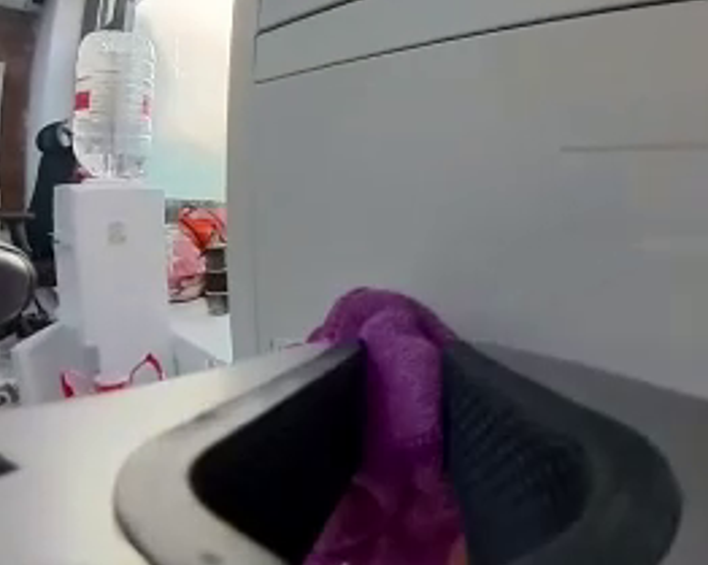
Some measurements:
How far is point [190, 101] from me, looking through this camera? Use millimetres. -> 1734
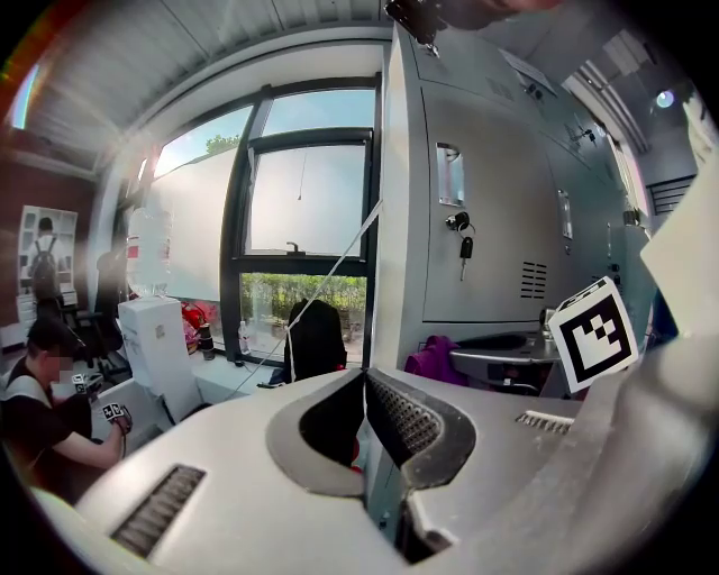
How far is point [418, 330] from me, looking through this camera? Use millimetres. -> 224
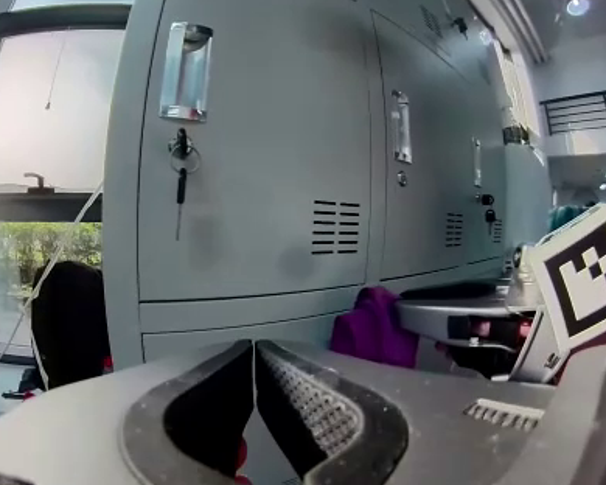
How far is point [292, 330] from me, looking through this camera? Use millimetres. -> 256
